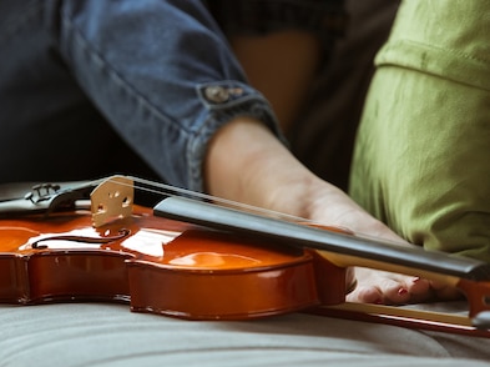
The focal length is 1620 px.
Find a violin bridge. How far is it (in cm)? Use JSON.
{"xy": [112, 200], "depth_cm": 123.0}
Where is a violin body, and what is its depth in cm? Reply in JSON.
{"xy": [125, 266], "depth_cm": 117.4}
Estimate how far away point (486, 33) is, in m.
1.229
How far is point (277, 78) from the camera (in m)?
1.616
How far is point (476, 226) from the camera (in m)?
1.229
